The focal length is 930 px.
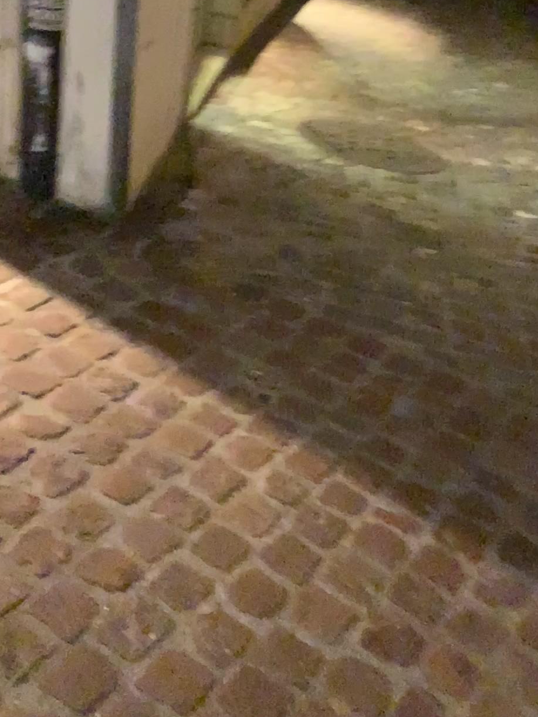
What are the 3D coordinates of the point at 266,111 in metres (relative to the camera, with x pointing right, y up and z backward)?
(-0.01, 1.14, -4.21)

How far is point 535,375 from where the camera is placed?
7.91ft

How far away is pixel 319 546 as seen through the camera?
1739 millimetres

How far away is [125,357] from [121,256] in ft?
1.63

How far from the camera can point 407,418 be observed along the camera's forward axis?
212 cm

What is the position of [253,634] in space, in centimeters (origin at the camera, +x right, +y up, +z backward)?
(-2, -44, -155)

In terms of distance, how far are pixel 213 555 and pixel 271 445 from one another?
339mm

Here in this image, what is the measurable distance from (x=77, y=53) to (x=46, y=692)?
1.67 m

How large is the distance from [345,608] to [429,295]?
1.28 m

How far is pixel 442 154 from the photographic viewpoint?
4.16m

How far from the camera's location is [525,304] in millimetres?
2800

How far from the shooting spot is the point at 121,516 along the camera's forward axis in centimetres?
170

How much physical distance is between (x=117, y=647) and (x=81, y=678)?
74mm

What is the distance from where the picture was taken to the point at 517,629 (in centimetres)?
166

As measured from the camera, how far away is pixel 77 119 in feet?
8.34

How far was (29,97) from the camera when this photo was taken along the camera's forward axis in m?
2.57

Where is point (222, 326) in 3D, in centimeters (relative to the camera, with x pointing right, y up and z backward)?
(-11, 8, -231)
